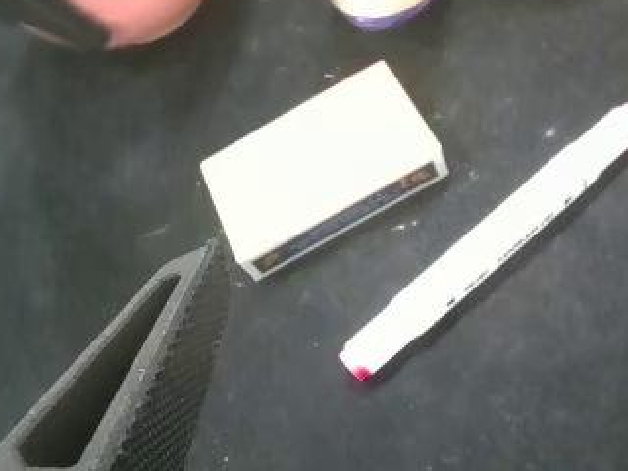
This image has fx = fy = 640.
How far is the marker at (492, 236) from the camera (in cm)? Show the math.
Real span ≈ 1.8 cm
Edges: (480, 222), (511, 258)
Span in pixels = √((511 - 480)² + (258 - 222)²) = 48 px
Depth = focal length · real span / span in pixels = 640 · 1.8 / 48 = 24.0 cm
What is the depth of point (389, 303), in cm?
25.4
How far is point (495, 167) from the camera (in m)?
0.27
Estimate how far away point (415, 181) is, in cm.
26.5
